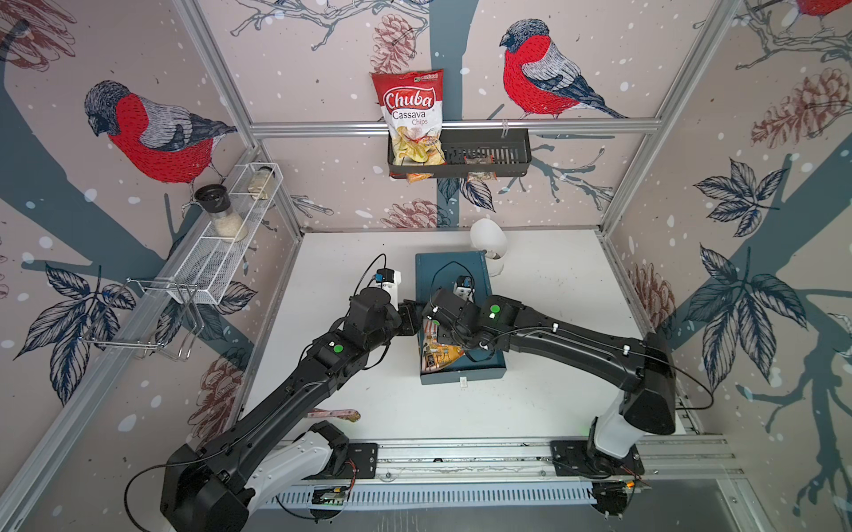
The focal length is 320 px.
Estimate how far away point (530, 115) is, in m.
0.962
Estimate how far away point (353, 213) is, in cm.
122.4
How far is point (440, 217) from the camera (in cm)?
124.7
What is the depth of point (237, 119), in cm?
89.8
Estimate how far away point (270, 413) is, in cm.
44.8
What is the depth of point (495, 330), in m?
0.498
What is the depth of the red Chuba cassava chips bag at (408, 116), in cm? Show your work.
Edges: (407, 69), (410, 164)
True size ≈ 23.6 cm
Size in the image = √((410 − 407)² + (164 − 69)²) = 95 px
Distance from the camera = focal length × true size ÷ size in the image = 320 × 23.6 ÷ 95 = 79.5 cm
